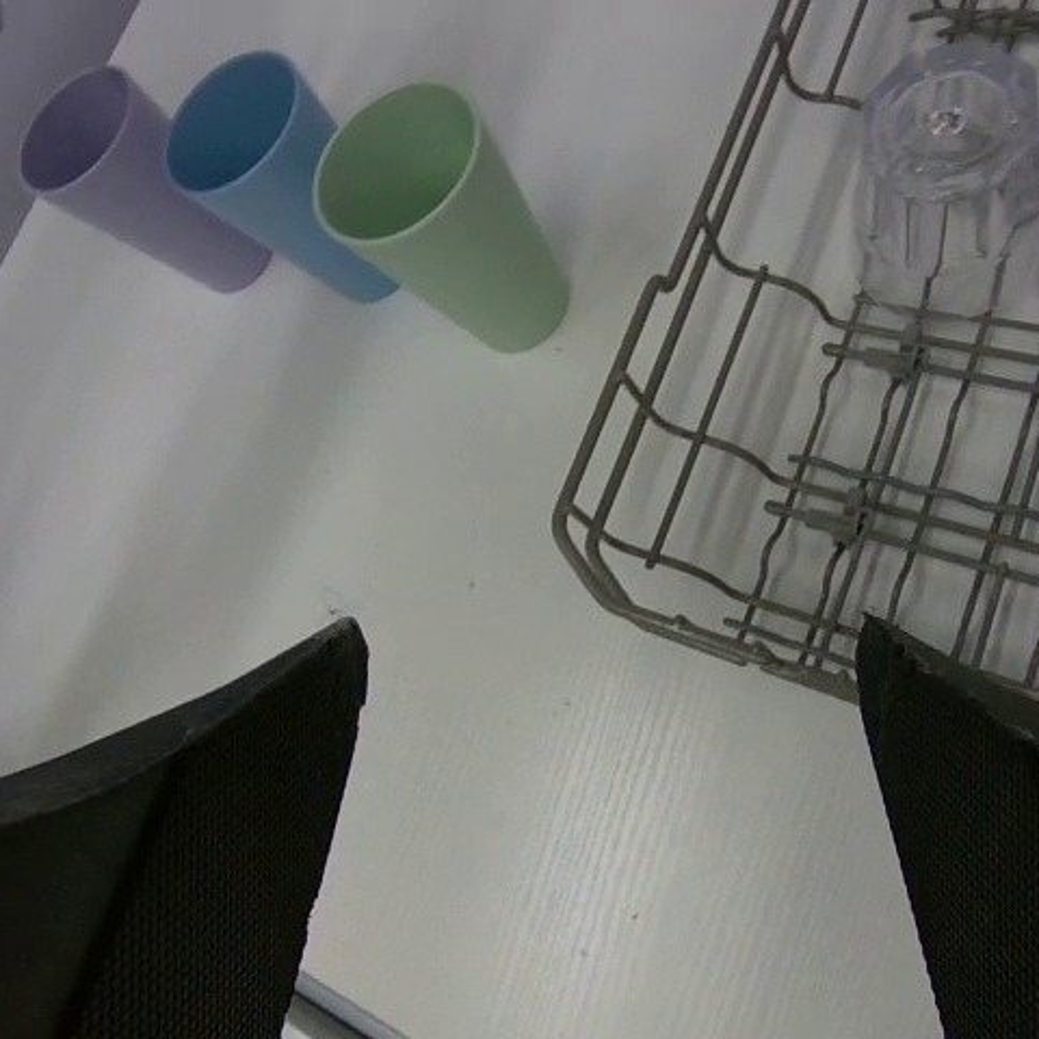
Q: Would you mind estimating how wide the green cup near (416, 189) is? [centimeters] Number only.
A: 7.5
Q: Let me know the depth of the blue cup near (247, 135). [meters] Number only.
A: 0.468
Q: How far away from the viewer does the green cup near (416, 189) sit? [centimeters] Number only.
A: 42.8
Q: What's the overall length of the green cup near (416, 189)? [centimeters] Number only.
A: 13.1
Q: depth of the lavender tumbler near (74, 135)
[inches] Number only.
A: 19.9
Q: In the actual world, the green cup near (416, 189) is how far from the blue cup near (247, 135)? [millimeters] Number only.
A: 121
